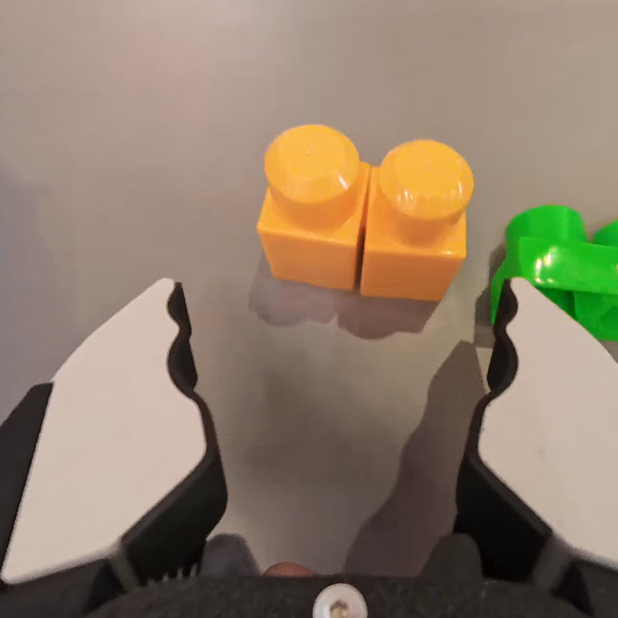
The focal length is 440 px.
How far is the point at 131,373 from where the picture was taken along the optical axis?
91 millimetres

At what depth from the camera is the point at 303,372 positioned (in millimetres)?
161

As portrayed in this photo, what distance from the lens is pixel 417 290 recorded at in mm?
156

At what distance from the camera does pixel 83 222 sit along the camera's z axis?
18.8 cm

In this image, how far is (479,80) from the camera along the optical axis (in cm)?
20.0

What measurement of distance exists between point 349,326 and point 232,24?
16.5cm

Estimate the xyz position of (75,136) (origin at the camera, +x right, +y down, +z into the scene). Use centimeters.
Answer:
(-10.1, -7.6, 20.3)

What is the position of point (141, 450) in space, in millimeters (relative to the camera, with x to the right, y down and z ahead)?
(-27, 23, 75)

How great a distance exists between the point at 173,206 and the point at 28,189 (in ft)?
0.202

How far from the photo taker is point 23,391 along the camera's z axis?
16.7 cm

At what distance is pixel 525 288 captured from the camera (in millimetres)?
110

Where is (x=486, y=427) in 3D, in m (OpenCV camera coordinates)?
(0.031, 0.021, 0.074)

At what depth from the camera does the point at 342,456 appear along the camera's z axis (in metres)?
0.150

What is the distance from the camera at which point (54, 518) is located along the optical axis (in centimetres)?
6.6

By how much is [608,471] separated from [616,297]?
0.292 feet
